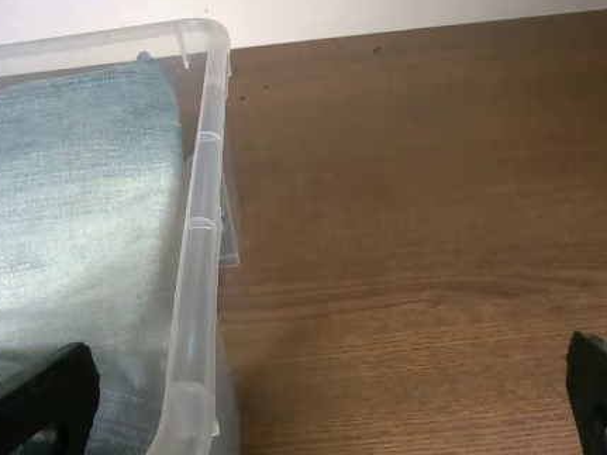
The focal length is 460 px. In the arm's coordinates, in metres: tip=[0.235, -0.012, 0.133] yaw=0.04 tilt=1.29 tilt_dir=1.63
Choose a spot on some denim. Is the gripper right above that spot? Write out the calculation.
Denim: pixel (24, 185)
Where the gripper would land: below the image
Gap right in the image ≈ -0.129 m
Gap up in the image ≈ 0.105 m
Image right, in the arm's axes = (cos(yaw), sin(yaw)) = (cos(0.04), sin(0.04)) = (0.999, 0.040)
Image up, in the arm's axes = (-sin(yaw), cos(yaw)) = (-0.040, 0.999)
Move = gap right × image right + gap up × image up = -0.129 × (0.999, 0.040) + 0.105 × (-0.040, 0.999) = (-0.133, 0.100) m
New position = tip + move = (0.235, -0.012) + (-0.133, 0.100) = (0.102, 0.088) m
Length of the move = √((-0.133)² + 0.100²) = 0.166 m
Lined up (within 0.02 m)? 0.166 ≥ 0.02, so no
